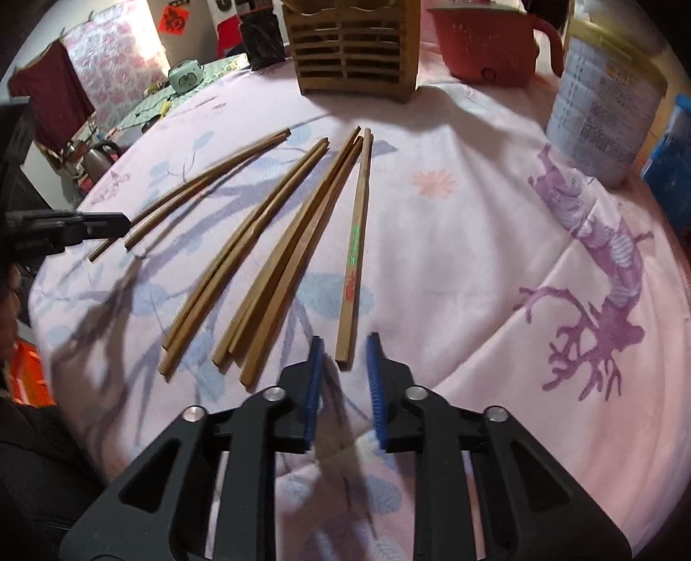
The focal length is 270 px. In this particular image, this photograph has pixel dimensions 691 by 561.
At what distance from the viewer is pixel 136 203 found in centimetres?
21.4

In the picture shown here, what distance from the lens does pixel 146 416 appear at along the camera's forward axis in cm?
11.0

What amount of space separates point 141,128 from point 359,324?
181.7 cm

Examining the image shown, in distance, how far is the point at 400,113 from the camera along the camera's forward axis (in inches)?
9.36

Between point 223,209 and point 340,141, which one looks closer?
point 223,209

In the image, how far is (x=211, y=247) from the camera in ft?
0.555

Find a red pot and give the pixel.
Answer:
(483,48)

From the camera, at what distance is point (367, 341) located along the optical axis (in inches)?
4.90

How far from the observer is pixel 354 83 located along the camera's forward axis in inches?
9.86

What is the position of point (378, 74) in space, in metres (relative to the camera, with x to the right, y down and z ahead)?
(0.036, -0.223, 0.230)

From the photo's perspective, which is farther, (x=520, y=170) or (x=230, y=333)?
(x=520, y=170)

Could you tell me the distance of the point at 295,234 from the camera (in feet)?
0.534

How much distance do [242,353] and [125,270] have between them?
0.480 feet

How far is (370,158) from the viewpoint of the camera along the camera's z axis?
199 millimetres

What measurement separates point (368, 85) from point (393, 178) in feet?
0.514

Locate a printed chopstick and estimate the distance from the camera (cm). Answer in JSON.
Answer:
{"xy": [355, 259], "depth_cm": 15.2}

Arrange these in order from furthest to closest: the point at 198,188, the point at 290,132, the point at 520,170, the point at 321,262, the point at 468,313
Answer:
1. the point at 290,132
2. the point at 198,188
3. the point at 520,170
4. the point at 321,262
5. the point at 468,313

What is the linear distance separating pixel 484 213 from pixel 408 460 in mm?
157

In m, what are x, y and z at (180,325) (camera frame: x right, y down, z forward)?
(-0.101, 0.030, 0.137)
